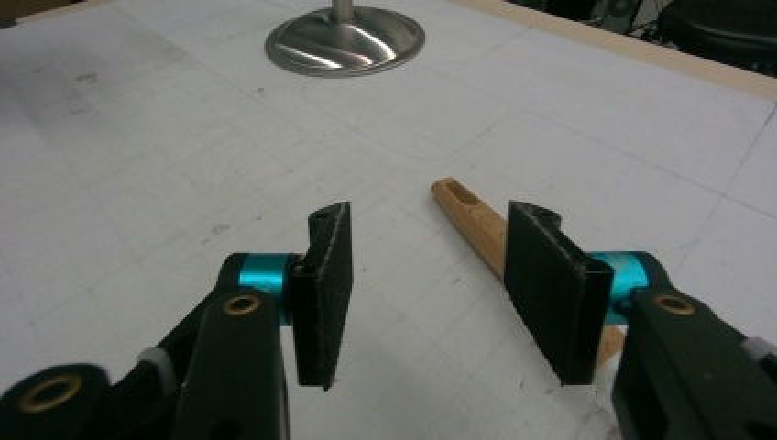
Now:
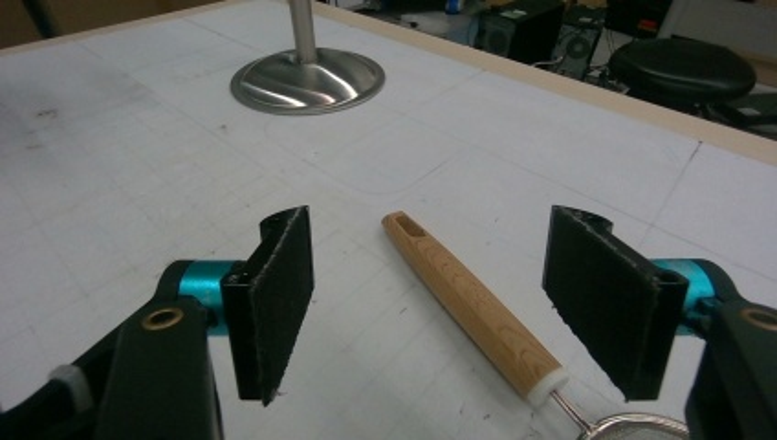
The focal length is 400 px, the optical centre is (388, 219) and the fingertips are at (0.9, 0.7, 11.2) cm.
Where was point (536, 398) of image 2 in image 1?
[602, 374]
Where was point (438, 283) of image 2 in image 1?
[494, 253]
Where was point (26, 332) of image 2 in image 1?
[85, 294]
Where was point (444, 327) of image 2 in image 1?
[500, 298]
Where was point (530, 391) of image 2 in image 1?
[599, 367]
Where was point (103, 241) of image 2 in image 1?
[150, 205]
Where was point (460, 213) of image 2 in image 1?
[512, 180]
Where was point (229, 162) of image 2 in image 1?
[269, 126]
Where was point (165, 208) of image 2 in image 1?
[208, 173]
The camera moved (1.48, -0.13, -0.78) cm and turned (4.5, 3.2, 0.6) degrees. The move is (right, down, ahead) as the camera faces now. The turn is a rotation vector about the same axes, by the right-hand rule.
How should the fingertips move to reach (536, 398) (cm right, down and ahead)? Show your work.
Match in image 1: (602, 374)
Lens distortion: small
With the camera's turn undone = (602, 374) rotated by (-4.5, -3.2, -0.6) degrees = (582, 404)
Parallax in x = 582 - 536 = 46 px
Pixels from centre = 582 - 388 = 194 px
Depth = (focal length * move right - pixels from centre * move ahead) / parallax = (400 * 1.48 - 194 * (-0.78)) / 46 = (592 - (-151.32)) / 46 = 743.32 / 46 = 16.2 cm
Right of the camera = (x - centre x) * depth / focal length = (536 - 388) * 16.2 / 400 = 6.0 cm
Down from the camera = (y - centre y) * depth / focal length = (398 - 219) * 16.2 / 400 = 7.2 cm
Offset = (right, down, depth) - fingertips = (6.0, 7.2, 16.2) - (0.9, 0.7, 11.2) = (5.1, 6.5, 5.0) cm
Between the fingers? no
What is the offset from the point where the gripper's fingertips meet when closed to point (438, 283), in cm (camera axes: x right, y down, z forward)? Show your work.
Match in image 1: (494, 253)
Lens distortion: small
With the camera's turn undone = (494, 253) rotated by (-4.5, -3.2, -0.6) degrees = (472, 283)
Parallax in x = 472 - 438 = 34 px
Pixels from centre = 472 - 388 = 84 px
Depth = (focal length * move right - pixels from centre * move ahead) / parallax = (400 * 1.48 - 84 * (-0.78)) / 34 = (592 - (-65.52)) / 34 = 657.52 / 34 = 19.3 cm
Right of the camera = (x - centre x) * depth / focal length = (438 - 388) * 19.3 / 400 = 2.4 cm
Down from the camera = (y - centre y) * depth / focal length = (283 - 219) * 19.3 / 400 = 3.1 cm
Offset = (right, down, depth) - fingertips = (2.4, 3.1, 19.3) - (0.9, 0.7, 11.2) = (1.5, 2.4, 8.1) cm
Between the fingers? no
